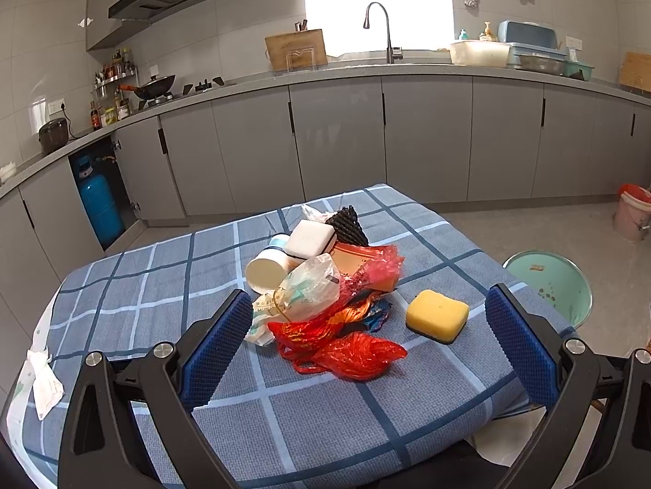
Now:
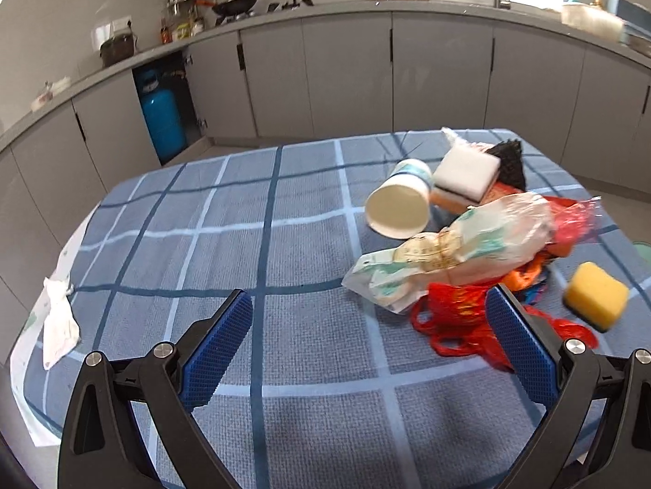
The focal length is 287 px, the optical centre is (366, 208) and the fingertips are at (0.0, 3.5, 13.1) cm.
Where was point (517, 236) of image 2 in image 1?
[311, 286]
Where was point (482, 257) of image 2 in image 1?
[297, 302]
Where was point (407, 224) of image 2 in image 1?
[273, 285]
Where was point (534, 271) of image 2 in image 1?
[365, 306]
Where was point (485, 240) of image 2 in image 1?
[296, 291]
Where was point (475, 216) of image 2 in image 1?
[292, 275]
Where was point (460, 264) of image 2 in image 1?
[288, 308]
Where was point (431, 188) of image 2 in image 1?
[287, 256]
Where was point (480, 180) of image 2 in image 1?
[315, 245]
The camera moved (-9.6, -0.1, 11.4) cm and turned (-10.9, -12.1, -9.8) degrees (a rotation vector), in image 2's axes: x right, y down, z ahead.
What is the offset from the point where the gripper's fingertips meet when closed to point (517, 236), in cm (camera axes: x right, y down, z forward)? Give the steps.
Match in image 1: (311, 286)
Lens distortion: too large to triangulate
Depth by eye ≈ 16.5 cm
Right of the camera ≈ 9.7 cm
Down from the camera ≈ 1.8 cm
From the fingertips = (right, down, depth) − fingertips = (9.7, 1.8, 16.5) − (0.0, 3.5, 13.1) = (9.7, -1.7, 3.4) cm
Between the fingers? no
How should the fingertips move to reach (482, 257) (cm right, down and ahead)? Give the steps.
Match in image 1: (297, 302)
Lens distortion: too large to triangulate
Depth by eye ≈ 18.0 cm
Right of the camera ≈ 7.8 cm
Down from the camera ≈ 3.3 cm
From the fingertips = (right, down, depth) − fingertips = (7.8, 3.3, 18.0) − (0.0, 3.5, 13.1) = (7.8, -0.2, 4.9) cm
Between the fingers? no
